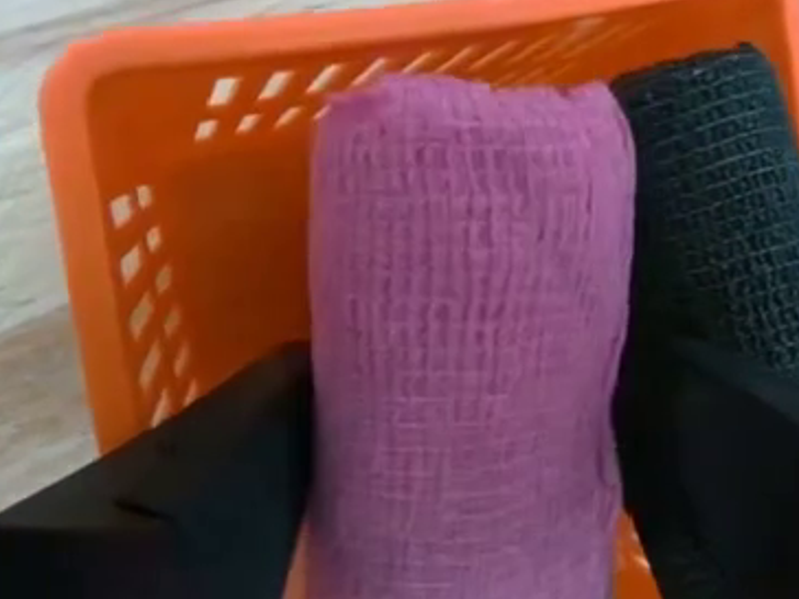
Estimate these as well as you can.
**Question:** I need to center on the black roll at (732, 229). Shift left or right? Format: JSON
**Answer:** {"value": "right"}

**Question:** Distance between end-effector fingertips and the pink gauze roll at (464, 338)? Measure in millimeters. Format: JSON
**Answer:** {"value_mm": 28}

